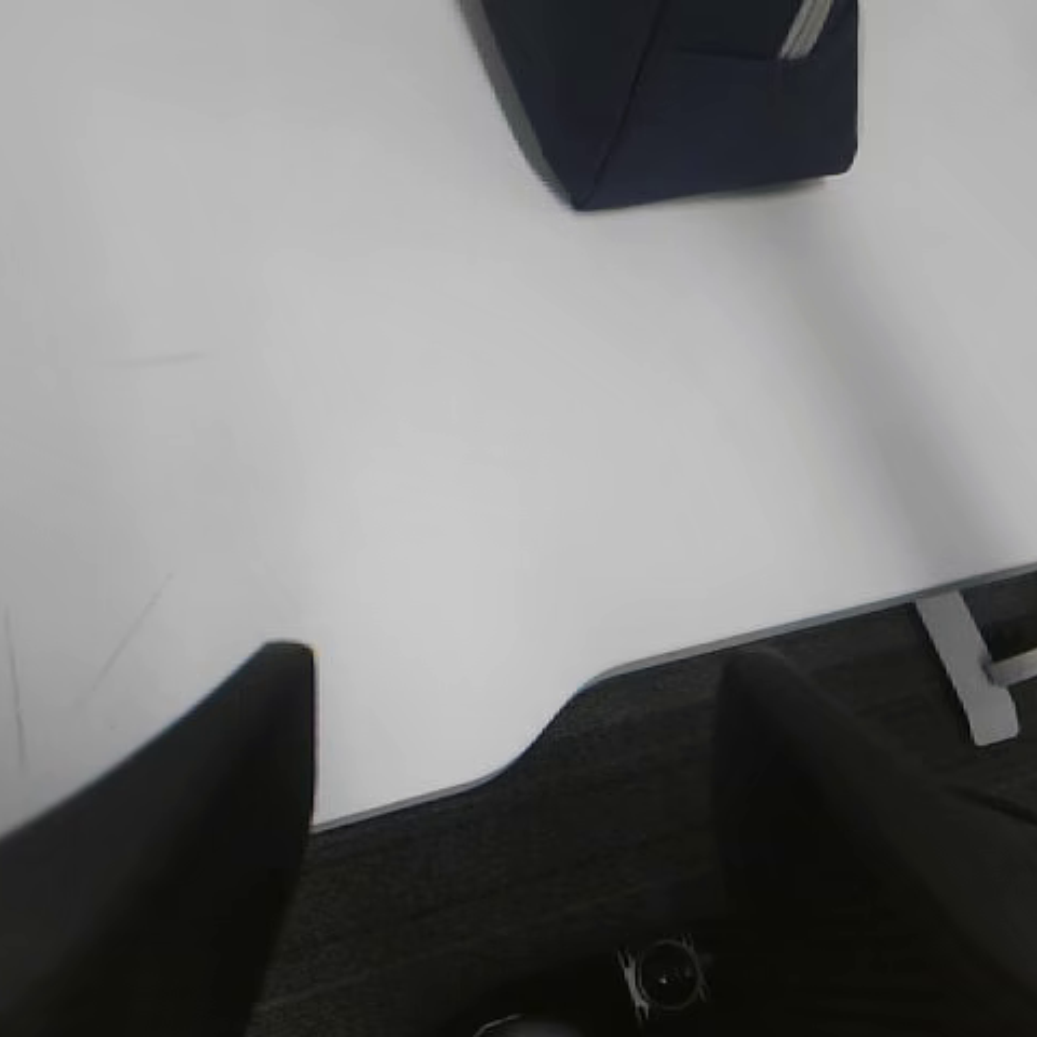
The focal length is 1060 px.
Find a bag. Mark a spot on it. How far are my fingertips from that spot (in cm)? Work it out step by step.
Where the fingertips would meet: at (528, 761), depth ≈ 12.0 cm
Bag: at (653, 98), depth ≈ 41.6 cm
Ahead = object depth − fingertip depth = 41.6 − 12.0 = 29.6 cm
Right of the fingertips ≈ 5.4 cm
Down from the fingertips ≈ -18.1 cm
Distance = √(ahead² + right² + down²) = √(29.6² + 5.4² + (-18.1)²) = 35.1 cm
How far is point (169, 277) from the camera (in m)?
0.419
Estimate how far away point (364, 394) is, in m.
0.409
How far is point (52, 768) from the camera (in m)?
0.329
